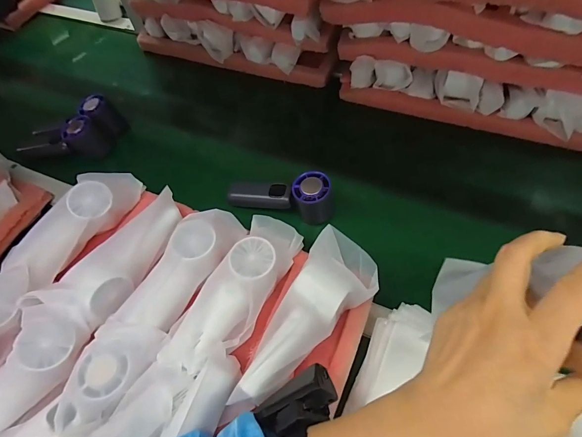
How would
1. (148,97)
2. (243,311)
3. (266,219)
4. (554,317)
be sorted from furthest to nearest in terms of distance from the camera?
1. (148,97)
2. (266,219)
3. (243,311)
4. (554,317)

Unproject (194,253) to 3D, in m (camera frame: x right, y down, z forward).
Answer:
(-0.112, 0.041, 0.392)

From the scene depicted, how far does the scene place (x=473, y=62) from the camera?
516 mm

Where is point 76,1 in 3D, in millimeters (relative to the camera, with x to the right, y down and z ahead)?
(-592, -601, 934)

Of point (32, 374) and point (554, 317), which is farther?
point (32, 374)

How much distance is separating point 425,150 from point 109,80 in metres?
1.066

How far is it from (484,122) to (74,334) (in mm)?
644

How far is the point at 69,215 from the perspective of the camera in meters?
0.430

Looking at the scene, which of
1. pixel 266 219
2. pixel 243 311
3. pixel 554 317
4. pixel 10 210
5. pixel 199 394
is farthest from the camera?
pixel 10 210

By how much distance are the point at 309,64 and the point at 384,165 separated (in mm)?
273

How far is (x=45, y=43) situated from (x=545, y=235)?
1.254 meters

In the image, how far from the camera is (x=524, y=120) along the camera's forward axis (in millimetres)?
525

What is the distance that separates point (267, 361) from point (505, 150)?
1.803 ft

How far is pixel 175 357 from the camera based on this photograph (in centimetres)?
34.2

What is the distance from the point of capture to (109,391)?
1.065 feet

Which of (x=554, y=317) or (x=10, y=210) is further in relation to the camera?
(x=10, y=210)

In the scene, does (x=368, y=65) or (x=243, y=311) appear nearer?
(x=243, y=311)

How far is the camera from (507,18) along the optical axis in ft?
1.397

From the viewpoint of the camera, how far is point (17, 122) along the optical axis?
780 millimetres

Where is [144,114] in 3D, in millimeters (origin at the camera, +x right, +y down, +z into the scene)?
(-287, -204, 664)

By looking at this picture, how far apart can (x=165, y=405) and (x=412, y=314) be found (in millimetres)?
278

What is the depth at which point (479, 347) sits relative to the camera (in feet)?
0.676

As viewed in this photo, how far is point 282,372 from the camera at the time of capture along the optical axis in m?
0.332
